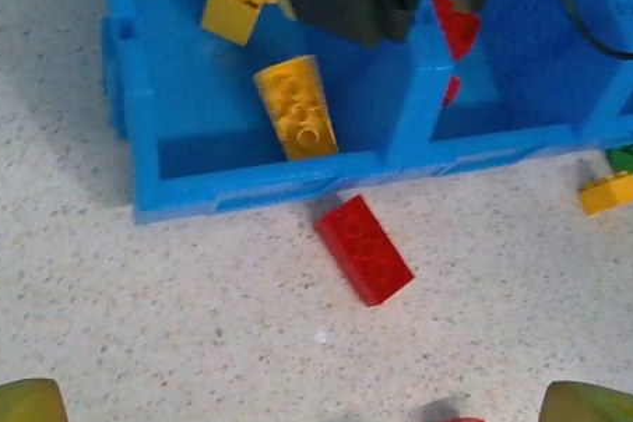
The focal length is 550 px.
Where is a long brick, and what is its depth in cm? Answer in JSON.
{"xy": [295, 108], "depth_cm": 32.4}
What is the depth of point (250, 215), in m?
0.344
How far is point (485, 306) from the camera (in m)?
0.378
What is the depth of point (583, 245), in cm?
41.9
